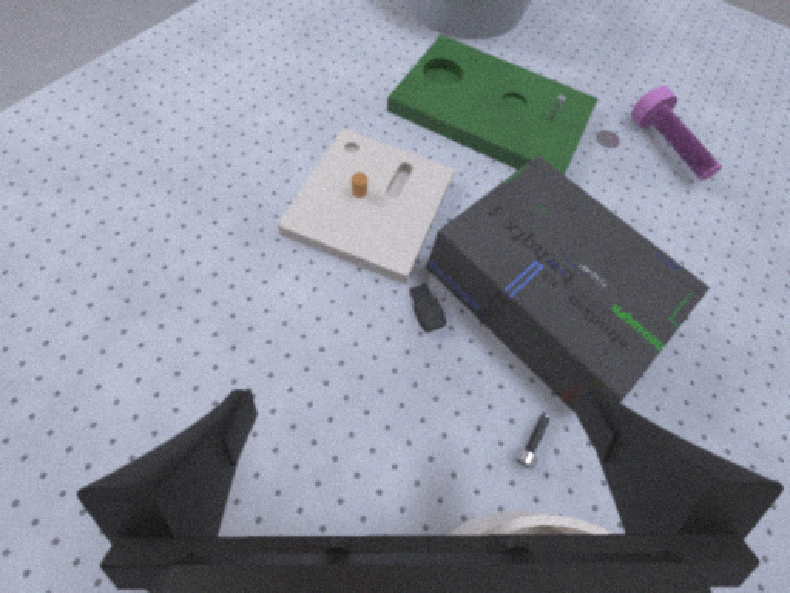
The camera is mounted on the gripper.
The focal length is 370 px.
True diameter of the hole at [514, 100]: 2.1 cm
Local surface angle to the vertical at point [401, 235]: 90 degrees
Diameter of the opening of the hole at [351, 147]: 1.1 cm
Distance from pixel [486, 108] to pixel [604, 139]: 10.6 cm
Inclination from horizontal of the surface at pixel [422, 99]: 0 degrees
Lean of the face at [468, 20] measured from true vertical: 10 degrees
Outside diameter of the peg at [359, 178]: 1.1 cm
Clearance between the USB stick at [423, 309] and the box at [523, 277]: 1.0 cm
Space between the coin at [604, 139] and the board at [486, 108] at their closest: 1.3 cm
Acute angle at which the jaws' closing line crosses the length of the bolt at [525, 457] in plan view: 55 degrees
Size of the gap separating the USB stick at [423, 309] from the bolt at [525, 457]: 7.3 cm
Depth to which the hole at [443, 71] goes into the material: 1.0 cm
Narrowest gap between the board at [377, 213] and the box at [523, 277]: 0.8 cm
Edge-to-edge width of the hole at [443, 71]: 3.5 cm
